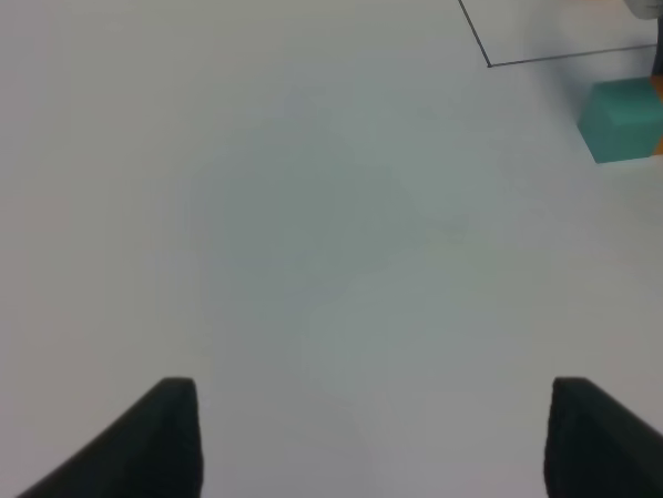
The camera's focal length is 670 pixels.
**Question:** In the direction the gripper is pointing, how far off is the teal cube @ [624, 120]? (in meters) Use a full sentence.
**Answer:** The axial distance from the jaws to the teal cube @ [624, 120] is 0.349 meters.

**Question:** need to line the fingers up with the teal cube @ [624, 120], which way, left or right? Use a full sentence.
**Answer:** In the photo, the teal cube @ [624, 120] is found to the right of the gripper.

